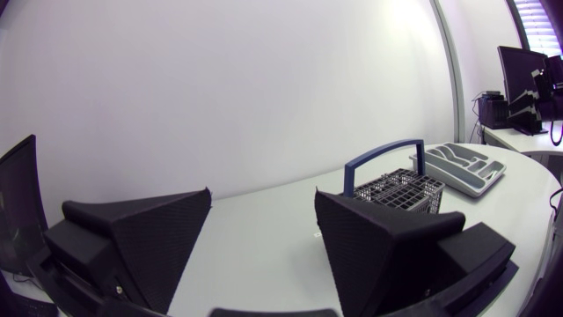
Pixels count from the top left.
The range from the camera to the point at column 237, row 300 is 28.3 centimetres.
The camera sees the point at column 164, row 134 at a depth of 71.3 centimetres.
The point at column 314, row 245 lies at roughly 41.4 centimetres from the camera.
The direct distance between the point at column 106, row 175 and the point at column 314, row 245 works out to 90.9 centimetres.
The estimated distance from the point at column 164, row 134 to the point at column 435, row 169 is 100.6 centimetres.
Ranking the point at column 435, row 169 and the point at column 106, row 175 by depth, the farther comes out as the point at column 106, row 175.
